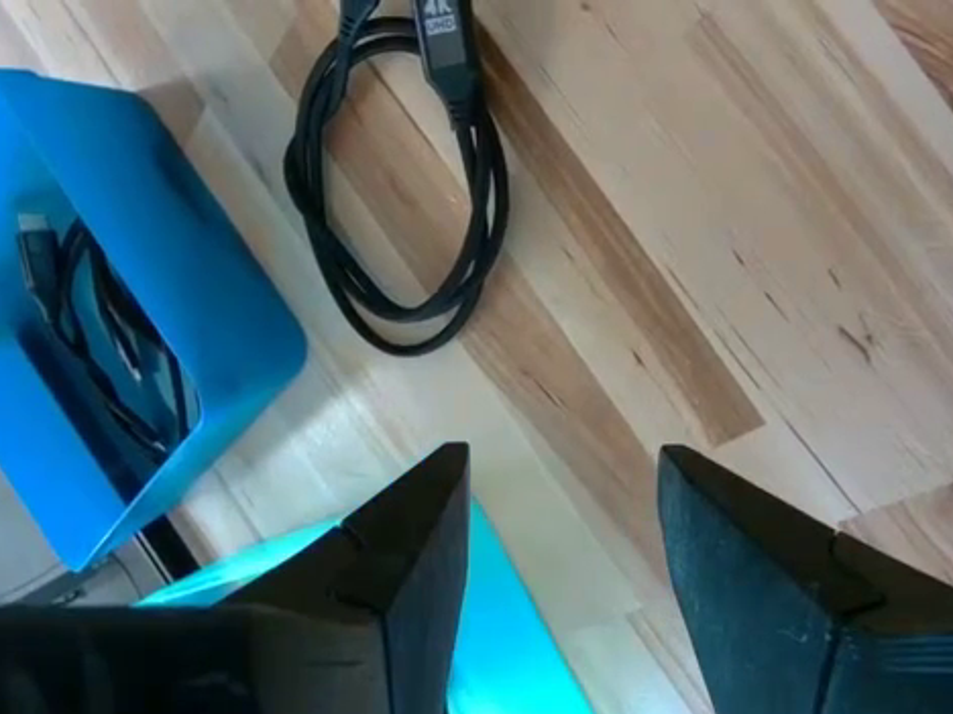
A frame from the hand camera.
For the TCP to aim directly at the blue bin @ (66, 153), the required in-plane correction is 199 mm to the left and 48 mm up.
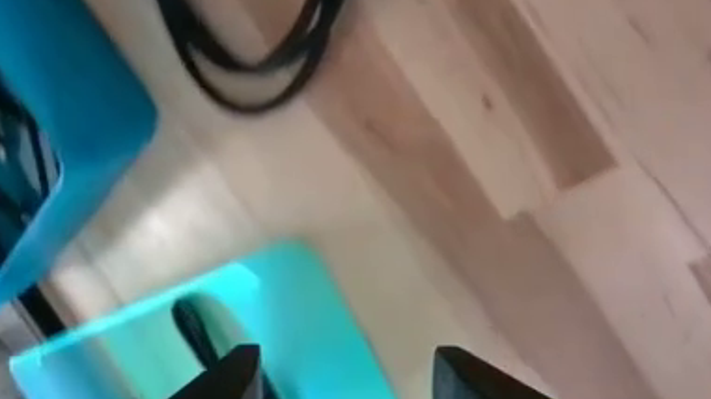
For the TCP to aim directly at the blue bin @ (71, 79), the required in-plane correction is 113 mm to the left and 48 mm up.
